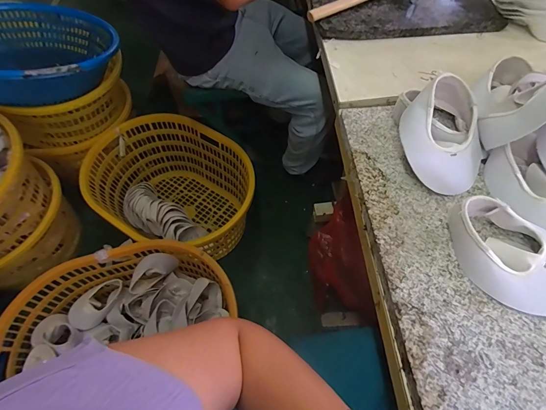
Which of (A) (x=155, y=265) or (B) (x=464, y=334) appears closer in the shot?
(B) (x=464, y=334)

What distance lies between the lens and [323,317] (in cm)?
104.6

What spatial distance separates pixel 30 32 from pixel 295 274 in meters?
1.290

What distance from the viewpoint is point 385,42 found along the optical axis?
65.3 centimetres

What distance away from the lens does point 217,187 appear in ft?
4.519

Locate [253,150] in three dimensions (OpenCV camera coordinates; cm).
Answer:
(-9.8, -26.8, 157.3)

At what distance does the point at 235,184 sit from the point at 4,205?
0.736 metres

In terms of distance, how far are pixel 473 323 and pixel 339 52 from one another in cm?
53.5

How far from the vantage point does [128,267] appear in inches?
39.24

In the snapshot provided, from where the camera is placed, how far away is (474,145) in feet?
1.482

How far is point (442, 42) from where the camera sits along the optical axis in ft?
2.113

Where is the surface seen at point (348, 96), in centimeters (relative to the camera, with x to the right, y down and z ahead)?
(13.7, -19.5, 57.6)

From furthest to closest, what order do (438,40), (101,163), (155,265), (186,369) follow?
(101,163)
(155,265)
(438,40)
(186,369)

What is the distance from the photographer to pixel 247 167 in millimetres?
1101

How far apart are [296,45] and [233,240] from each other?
2.423 ft

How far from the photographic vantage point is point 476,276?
378mm

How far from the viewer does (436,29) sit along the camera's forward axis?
64.5 centimetres

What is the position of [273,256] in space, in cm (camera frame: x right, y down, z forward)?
(0.1, 19.2, 119.3)

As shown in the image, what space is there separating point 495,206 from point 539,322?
0.449ft

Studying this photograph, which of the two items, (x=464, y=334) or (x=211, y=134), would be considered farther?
(x=211, y=134)

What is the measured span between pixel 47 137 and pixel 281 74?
2.765 feet

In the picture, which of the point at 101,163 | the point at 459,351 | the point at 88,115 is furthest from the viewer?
the point at 101,163

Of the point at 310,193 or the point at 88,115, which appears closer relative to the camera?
the point at 88,115
